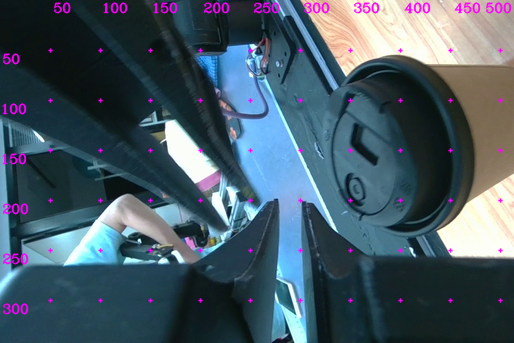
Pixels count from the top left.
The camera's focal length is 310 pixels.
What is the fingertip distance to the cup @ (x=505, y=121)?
0.103 m

